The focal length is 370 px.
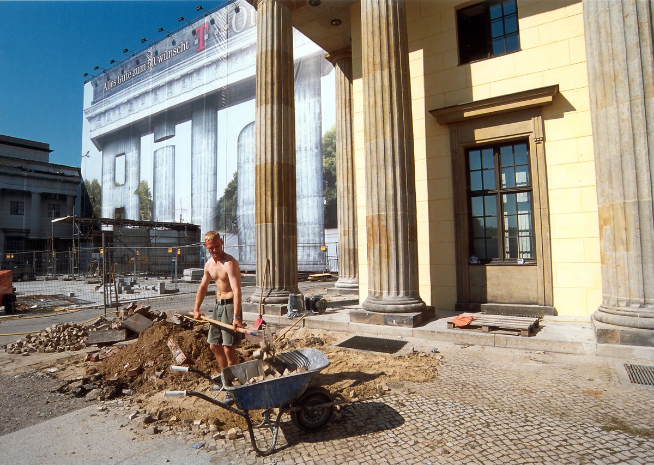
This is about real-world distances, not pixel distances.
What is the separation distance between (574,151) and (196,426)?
8.81 metres

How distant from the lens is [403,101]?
8.30 metres

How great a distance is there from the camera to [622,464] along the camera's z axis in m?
2.97

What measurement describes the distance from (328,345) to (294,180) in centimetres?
491

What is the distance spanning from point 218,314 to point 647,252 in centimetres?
667

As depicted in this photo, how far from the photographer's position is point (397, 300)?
312 inches

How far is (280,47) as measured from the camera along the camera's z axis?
10297mm

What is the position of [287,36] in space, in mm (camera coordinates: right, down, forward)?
(-1122, -5557, 10500)

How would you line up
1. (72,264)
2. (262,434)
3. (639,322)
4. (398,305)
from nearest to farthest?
(262,434), (639,322), (398,305), (72,264)

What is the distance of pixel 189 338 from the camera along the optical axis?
6.31 meters

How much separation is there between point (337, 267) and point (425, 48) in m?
17.7

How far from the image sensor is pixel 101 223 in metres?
28.1

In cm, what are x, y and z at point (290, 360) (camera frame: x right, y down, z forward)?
(-43, 150, 432)

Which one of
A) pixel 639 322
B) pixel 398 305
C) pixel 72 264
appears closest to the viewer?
pixel 639 322

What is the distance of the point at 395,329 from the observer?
7.63m

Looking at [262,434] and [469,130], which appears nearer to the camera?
[262,434]

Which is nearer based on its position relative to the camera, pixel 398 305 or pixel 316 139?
pixel 398 305

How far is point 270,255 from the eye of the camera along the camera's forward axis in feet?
32.5

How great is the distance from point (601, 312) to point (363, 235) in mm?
5785

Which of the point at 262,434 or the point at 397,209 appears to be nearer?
the point at 262,434

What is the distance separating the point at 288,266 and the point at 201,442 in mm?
6602

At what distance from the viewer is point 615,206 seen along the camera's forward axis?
244 inches

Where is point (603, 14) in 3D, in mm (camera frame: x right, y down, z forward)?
(4828, -3806, 6453)
